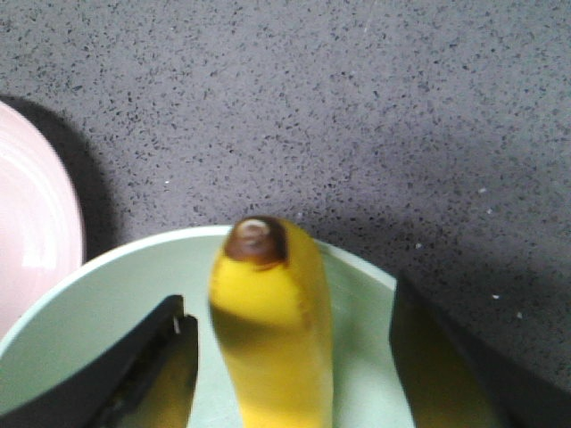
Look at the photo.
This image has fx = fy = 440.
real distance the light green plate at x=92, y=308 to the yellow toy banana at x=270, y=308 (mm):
88
